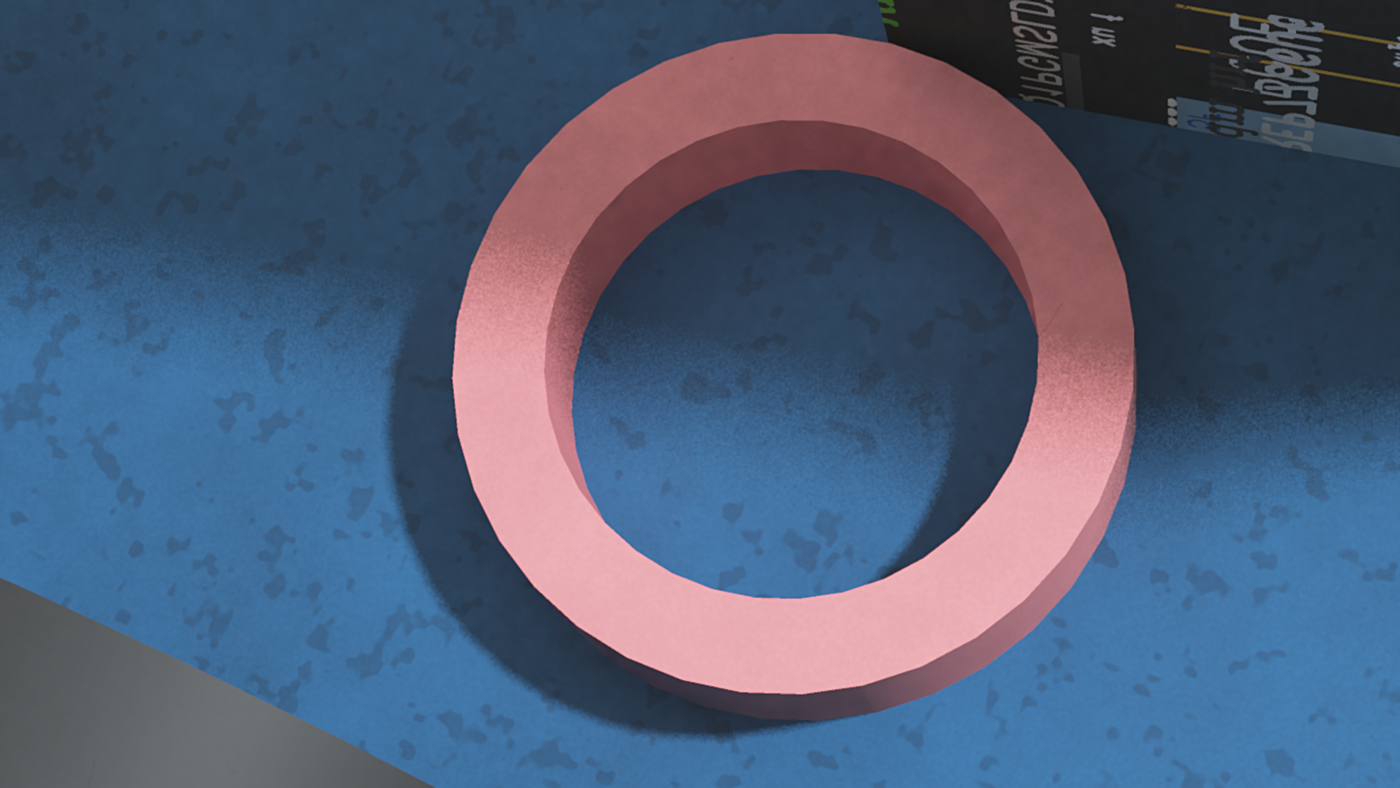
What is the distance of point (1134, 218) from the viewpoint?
539 millimetres

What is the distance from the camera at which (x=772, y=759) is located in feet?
1.723

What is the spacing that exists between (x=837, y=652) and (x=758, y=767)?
31mm

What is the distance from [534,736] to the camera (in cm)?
53.1

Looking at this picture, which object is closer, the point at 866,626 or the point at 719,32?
the point at 866,626

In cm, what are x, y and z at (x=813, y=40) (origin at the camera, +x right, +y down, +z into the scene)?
(1.8, -5.5, 52.9)

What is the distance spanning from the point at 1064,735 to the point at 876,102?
0.334ft

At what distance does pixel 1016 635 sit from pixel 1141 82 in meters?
0.088

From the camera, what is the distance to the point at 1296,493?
524 millimetres

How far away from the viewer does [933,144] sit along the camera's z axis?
522 mm

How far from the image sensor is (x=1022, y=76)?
1.757 feet

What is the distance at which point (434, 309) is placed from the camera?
21.74 inches

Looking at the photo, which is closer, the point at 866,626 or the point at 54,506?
the point at 866,626

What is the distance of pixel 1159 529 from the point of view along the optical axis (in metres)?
0.526

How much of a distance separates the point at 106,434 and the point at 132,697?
177mm

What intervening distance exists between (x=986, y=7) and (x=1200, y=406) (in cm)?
7.3

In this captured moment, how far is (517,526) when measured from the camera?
51.6 centimetres

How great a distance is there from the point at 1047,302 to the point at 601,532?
0.076 metres

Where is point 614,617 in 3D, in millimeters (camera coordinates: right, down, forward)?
(-13, 34, 510)

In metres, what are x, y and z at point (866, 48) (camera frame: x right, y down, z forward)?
(0.026, -0.054, 0.528)
